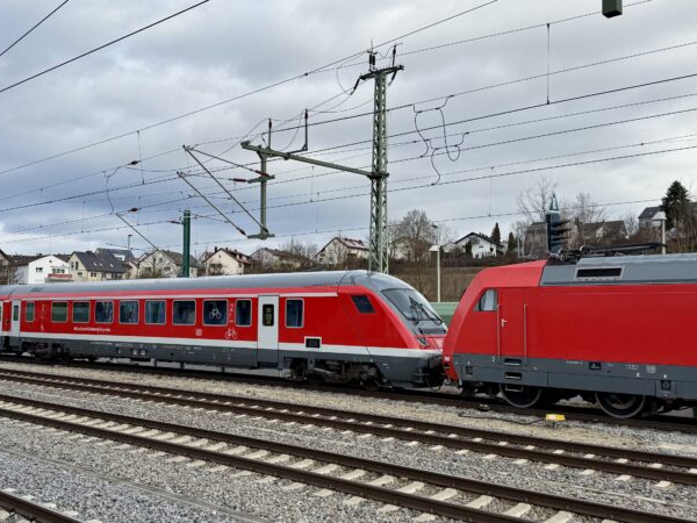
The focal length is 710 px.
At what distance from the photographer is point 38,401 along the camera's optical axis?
15688 mm

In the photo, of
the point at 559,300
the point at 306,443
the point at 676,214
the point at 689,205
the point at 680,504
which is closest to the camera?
the point at 680,504

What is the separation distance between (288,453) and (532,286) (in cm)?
630

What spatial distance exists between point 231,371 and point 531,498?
18719 mm

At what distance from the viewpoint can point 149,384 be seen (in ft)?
67.2

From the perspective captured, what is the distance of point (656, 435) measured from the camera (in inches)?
465

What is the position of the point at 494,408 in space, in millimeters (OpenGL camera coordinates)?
(2992, -3015, -14495)

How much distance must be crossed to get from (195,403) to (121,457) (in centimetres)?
499

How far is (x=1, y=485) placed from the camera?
351 inches

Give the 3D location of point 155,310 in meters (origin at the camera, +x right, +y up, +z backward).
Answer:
(-6.21, -1.59, -22.88)

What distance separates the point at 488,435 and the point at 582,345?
309 cm

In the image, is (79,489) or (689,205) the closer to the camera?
(79,489)

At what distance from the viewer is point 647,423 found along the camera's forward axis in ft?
40.8

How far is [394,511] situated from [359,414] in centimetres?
577

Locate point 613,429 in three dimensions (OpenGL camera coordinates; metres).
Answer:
(4.67, -2.95, -12.39)

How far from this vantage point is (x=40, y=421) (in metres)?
13.4

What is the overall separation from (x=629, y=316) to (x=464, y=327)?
3.47 metres

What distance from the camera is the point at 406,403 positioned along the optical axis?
15721 millimetres

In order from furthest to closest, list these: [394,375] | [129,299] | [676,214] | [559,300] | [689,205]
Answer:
[676,214] → [689,205] → [129,299] → [394,375] → [559,300]

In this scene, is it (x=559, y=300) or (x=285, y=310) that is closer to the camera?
(x=559, y=300)

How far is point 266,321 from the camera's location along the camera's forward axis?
64.2 feet

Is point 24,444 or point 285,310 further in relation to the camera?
point 285,310

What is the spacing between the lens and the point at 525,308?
555 inches
